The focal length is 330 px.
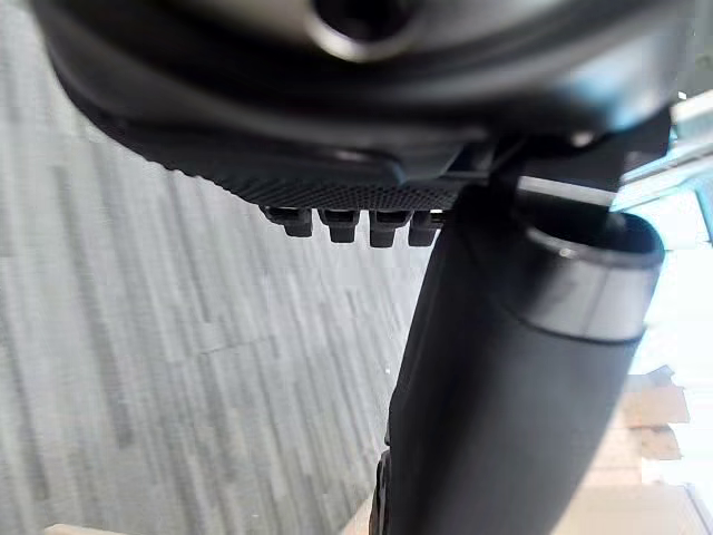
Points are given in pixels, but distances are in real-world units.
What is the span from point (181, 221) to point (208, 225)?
75mm

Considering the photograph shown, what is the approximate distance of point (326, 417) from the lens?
3.594 feet

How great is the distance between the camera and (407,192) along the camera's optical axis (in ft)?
0.216

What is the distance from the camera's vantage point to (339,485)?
41.69 inches

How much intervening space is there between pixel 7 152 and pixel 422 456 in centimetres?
87.9

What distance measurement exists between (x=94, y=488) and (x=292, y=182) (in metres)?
0.771

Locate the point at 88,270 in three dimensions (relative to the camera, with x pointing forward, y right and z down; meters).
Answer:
(0.645, -0.549, -0.027)

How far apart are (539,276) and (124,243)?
0.870m

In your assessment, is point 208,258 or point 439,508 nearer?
point 439,508

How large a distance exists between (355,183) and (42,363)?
75.0 centimetres

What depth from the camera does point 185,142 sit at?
0.049m

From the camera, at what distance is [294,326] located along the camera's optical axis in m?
1.080

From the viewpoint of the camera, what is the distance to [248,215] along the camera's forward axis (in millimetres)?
1033

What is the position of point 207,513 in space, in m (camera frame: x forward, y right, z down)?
(0.710, -0.350, 0.489)

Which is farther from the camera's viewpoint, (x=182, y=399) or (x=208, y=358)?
(x=208, y=358)

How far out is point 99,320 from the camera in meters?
0.638

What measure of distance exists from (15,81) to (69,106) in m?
0.092

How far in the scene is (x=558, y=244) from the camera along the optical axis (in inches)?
1.82

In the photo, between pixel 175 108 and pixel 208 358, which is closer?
pixel 175 108

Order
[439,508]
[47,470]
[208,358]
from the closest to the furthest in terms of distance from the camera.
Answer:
[439,508] → [47,470] → [208,358]

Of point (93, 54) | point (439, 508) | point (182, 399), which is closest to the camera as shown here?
point (93, 54)

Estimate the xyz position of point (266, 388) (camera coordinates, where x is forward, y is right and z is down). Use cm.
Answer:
(92.2, -29.0, 28.8)

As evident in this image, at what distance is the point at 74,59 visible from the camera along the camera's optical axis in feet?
0.130
